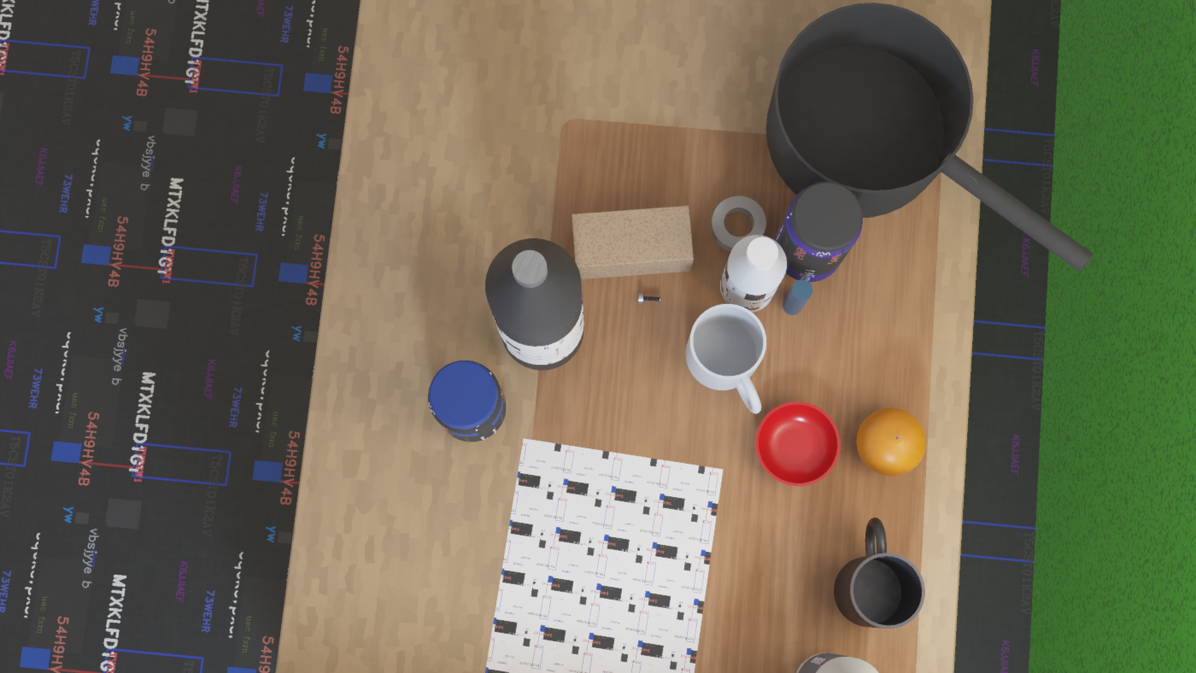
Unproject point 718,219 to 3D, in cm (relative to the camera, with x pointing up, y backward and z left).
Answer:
(12.4, -167.5, -12.8)

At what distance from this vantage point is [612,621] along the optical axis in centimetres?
162.4

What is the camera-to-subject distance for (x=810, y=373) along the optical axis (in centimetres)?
166.7

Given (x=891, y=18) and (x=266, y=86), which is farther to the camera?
(x=266, y=86)

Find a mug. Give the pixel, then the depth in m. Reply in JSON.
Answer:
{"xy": [727, 350], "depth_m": 1.667}

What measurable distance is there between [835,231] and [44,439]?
59.50 inches

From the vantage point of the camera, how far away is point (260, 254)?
2579 millimetres

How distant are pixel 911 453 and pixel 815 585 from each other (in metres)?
0.169

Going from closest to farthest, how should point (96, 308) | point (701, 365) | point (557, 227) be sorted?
point (701, 365)
point (557, 227)
point (96, 308)

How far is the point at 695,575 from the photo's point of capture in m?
1.631

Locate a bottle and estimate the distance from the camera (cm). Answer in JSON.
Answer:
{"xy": [536, 302], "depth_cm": 140.5}

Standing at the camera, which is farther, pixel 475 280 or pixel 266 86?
pixel 266 86

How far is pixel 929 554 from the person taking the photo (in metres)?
1.635

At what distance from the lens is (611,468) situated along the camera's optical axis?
1650 millimetres

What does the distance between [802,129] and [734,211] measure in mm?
117

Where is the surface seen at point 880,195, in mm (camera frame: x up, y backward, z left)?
(142, -1590, -283)

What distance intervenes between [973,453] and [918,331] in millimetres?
908

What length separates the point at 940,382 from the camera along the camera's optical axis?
5.463ft

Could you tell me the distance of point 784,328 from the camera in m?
1.675
